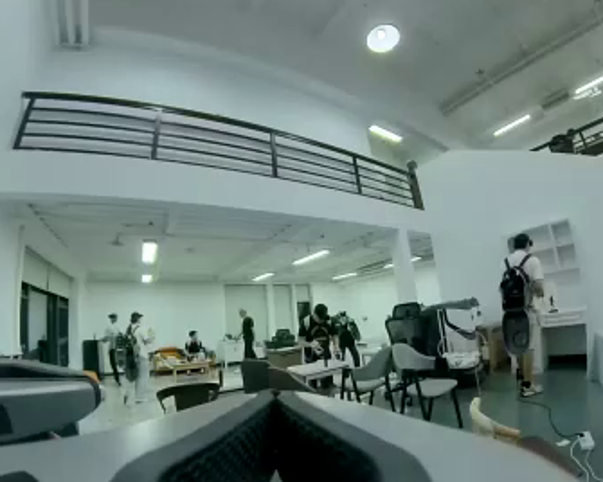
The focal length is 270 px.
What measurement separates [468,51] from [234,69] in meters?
5.274

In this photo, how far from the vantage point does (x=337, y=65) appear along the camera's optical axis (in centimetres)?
509.3

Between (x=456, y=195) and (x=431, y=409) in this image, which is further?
(x=456, y=195)

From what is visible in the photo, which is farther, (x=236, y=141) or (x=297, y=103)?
(x=297, y=103)

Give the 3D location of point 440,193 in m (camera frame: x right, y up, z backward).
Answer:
(2.690, 0.938, -5.041)

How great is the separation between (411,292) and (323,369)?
2.122m

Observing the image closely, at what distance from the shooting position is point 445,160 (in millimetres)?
4966

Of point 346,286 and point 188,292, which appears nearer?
point 188,292

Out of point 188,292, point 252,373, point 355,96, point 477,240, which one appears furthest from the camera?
point 188,292

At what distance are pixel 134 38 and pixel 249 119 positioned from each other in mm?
2130

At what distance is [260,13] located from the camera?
4.069 metres

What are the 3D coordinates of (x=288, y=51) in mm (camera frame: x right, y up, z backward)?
(-167, 3403, -4370)

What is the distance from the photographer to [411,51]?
206.73 inches

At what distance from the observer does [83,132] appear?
2.519 m

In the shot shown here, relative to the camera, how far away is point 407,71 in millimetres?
5834

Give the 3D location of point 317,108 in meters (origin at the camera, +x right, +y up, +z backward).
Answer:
(0.332, 2.497, -4.913)

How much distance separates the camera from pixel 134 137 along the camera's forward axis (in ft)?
9.382

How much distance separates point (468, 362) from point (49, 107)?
576.7 cm

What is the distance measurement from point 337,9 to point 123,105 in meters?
4.126

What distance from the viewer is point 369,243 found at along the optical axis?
5.773 meters

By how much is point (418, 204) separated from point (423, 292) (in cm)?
338.3

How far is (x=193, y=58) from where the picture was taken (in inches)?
142.94

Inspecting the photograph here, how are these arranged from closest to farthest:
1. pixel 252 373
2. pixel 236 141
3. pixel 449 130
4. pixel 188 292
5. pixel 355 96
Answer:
pixel 252 373 < pixel 236 141 < pixel 355 96 < pixel 188 292 < pixel 449 130
